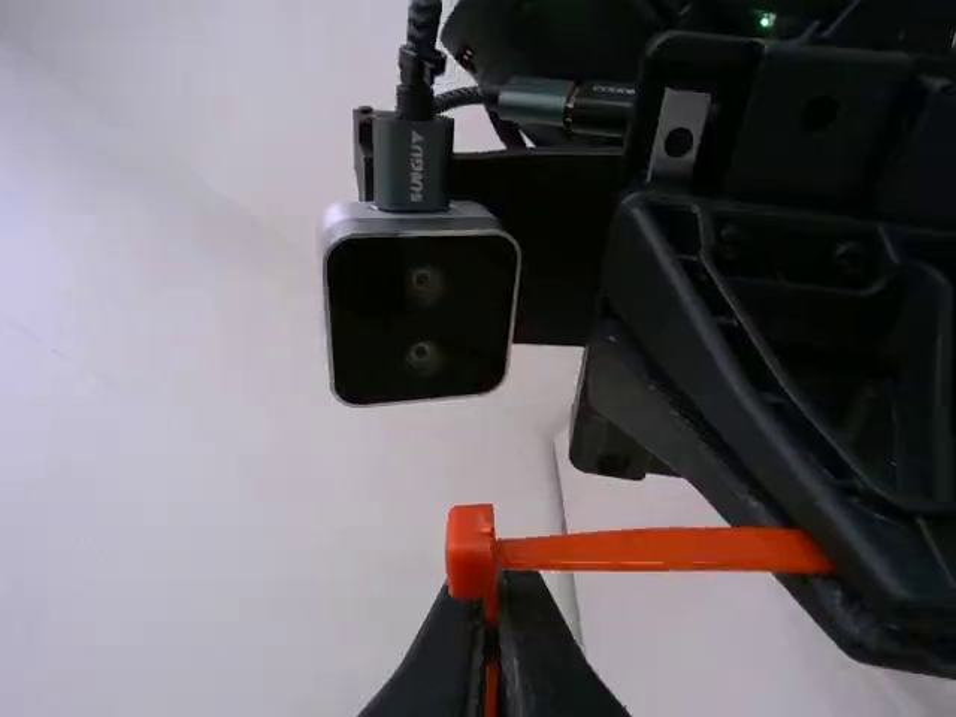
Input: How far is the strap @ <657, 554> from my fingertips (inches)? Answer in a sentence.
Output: Right now, the strap @ <657, 554> is 1.3in from the gripper tips.
